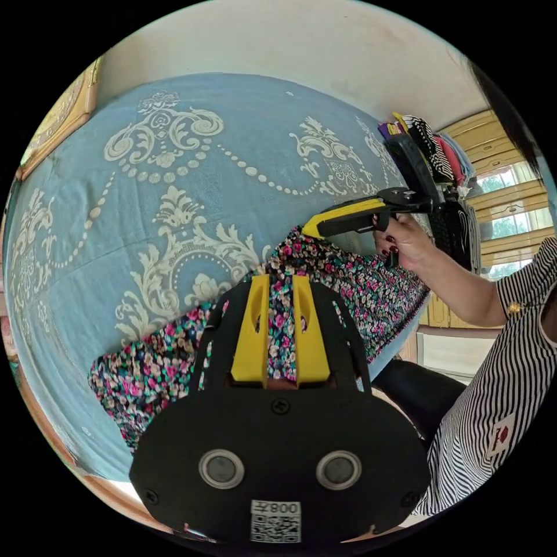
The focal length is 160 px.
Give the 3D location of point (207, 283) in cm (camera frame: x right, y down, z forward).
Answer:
(-10.5, -0.1, 22.1)

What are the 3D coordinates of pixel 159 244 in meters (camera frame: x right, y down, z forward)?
(-0.177, -0.057, 0.195)

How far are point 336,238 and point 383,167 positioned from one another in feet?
1.55

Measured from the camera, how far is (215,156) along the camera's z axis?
228mm

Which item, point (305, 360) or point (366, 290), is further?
point (366, 290)

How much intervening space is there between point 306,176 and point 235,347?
1.155 ft

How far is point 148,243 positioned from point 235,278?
14.6cm

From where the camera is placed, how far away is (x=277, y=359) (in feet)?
0.76

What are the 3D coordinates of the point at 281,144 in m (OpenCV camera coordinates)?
(0.003, -0.309, 0.281)

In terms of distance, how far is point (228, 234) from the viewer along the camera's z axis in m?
0.24

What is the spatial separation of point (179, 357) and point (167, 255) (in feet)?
0.48

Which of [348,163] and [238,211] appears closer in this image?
[238,211]

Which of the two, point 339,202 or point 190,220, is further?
point 339,202

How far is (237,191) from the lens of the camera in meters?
0.24

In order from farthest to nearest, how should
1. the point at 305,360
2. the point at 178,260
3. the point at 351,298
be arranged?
the point at 351,298
the point at 178,260
the point at 305,360

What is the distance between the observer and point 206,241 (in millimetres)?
222

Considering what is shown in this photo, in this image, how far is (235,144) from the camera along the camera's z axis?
0.793ft

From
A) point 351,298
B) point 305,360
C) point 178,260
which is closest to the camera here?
point 305,360

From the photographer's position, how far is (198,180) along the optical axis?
8.56 inches

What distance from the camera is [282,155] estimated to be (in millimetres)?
280

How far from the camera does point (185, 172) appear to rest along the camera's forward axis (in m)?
0.21

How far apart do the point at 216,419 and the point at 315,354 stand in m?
0.05

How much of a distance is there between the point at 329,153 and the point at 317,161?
7.3cm
